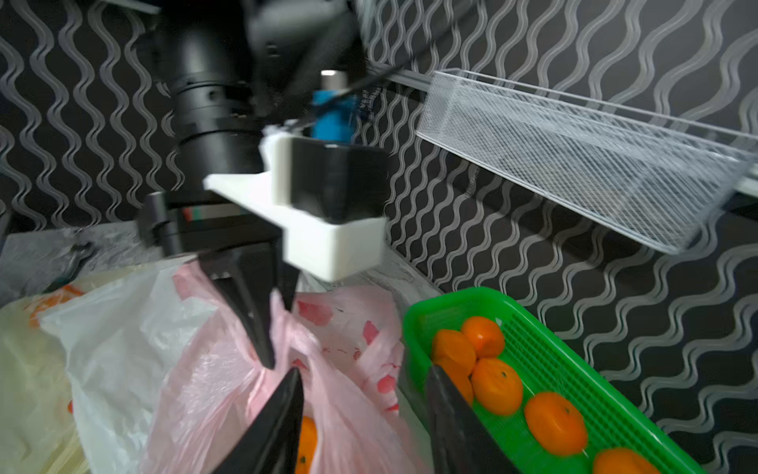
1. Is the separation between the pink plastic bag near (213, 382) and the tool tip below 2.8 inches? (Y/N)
N
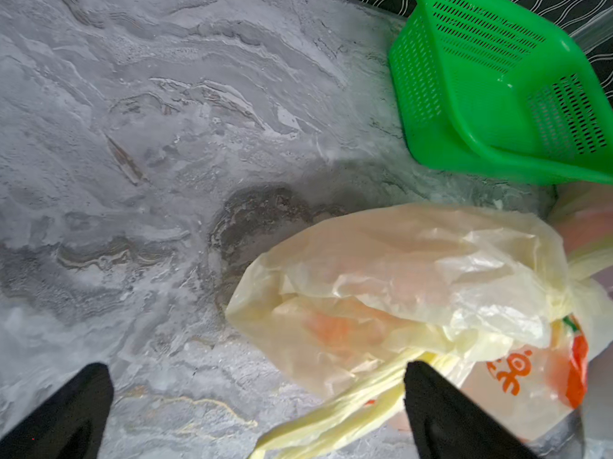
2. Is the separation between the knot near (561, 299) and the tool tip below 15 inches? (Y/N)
Y
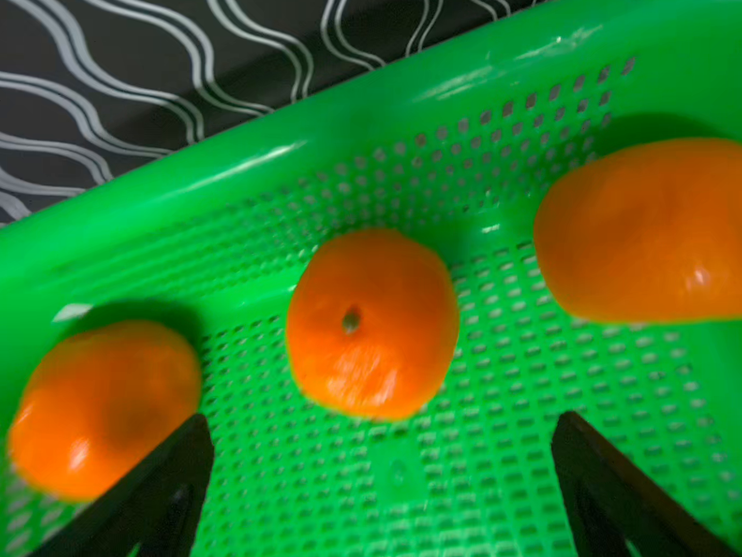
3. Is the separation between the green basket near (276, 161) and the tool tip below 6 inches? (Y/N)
Y
